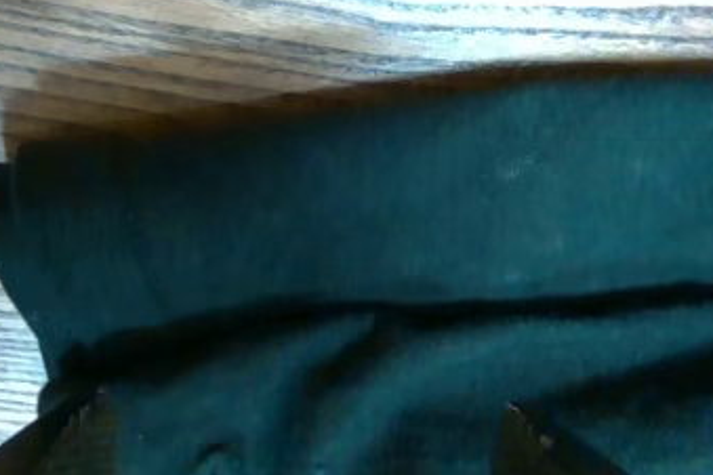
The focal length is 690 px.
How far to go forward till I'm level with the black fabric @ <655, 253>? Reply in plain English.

0.050 meters from the fingertips.

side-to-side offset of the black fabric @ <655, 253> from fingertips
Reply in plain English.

That's 0.072 meters right.

